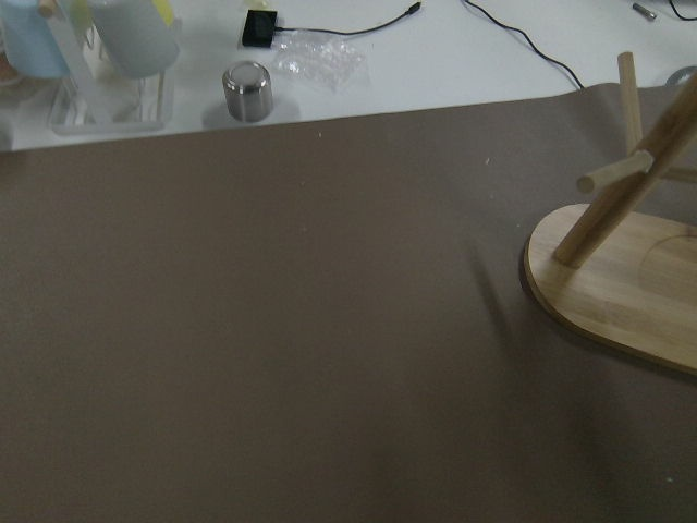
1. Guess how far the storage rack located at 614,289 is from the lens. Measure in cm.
Roughly 40.6 cm
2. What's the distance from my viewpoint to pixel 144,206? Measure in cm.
Roughly 43.4 cm
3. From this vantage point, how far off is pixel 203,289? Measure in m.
Roughly 0.396 m
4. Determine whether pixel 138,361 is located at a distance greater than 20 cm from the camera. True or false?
True
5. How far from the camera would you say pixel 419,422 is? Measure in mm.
Roughly 353 mm
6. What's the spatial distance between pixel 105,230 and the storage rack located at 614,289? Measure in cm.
Roughly 41.8 cm
